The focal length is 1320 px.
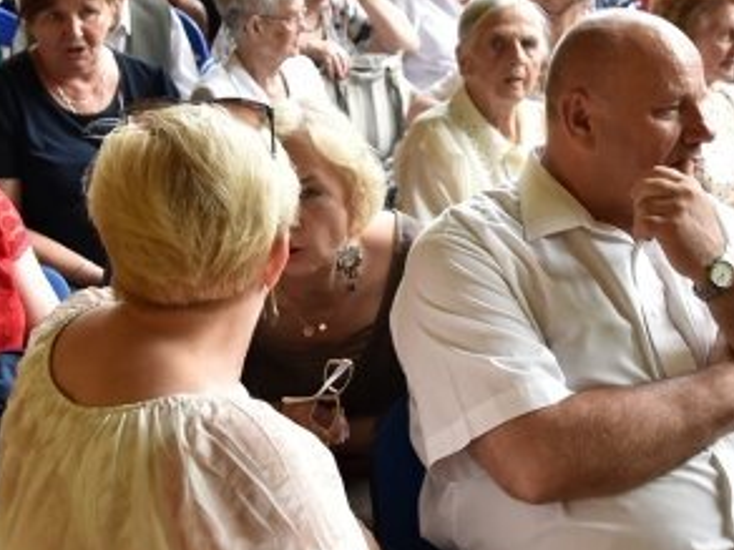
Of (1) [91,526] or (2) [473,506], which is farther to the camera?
(2) [473,506]

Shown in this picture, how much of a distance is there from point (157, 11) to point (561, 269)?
2.75m

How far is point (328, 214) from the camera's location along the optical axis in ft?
7.68

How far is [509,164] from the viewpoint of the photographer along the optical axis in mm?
3165

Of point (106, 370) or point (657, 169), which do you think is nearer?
point (106, 370)

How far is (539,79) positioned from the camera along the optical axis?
335 centimetres

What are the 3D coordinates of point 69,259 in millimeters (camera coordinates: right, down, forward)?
(-676, -36, 3049)

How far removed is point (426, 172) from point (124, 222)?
6.02ft

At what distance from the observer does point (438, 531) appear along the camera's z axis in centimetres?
196

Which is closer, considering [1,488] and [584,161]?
[1,488]

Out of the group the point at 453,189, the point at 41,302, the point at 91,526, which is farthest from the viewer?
the point at 453,189

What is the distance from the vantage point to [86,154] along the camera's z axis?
10.5 feet

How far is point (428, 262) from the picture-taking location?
1903 millimetres

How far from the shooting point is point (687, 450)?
180cm

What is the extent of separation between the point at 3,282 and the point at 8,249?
0.20ft

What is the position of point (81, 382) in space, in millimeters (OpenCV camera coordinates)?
(-286, 108, 1353)

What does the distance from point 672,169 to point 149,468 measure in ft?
3.28

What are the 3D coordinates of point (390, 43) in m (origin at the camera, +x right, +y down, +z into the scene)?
(0.09, -0.84, 4.73)

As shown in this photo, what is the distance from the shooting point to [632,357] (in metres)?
1.90

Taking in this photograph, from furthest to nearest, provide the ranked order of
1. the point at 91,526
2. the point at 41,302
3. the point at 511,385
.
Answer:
the point at 41,302, the point at 511,385, the point at 91,526

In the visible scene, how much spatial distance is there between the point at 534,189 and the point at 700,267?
11.1 inches

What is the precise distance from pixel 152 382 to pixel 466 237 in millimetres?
702

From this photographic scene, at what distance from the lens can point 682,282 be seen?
78.0 inches
